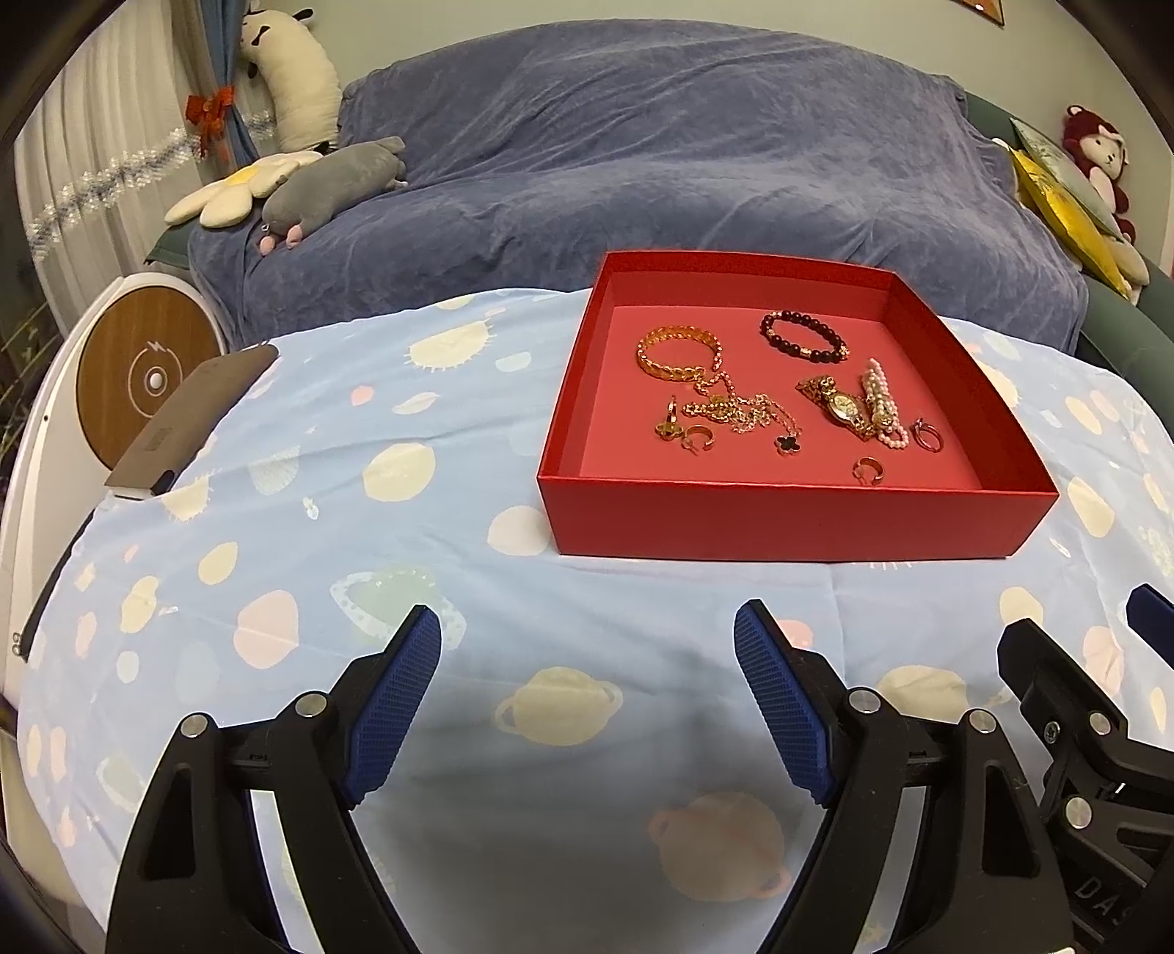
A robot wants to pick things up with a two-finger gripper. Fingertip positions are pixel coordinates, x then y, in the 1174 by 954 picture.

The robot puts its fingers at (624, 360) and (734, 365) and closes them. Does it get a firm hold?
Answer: Yes

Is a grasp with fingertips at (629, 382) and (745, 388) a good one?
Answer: No

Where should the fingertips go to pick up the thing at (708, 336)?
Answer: [[679, 322], [683, 393]]

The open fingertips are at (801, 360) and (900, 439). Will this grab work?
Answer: No

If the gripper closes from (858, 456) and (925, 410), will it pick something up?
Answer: No

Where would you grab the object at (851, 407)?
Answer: [[800, 412], [903, 399]]

